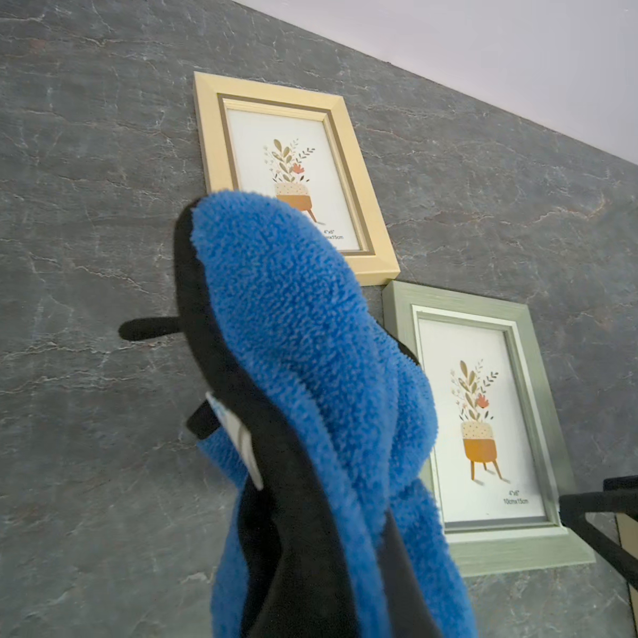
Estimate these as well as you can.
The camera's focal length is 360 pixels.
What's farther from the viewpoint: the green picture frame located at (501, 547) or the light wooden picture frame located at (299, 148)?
light wooden picture frame
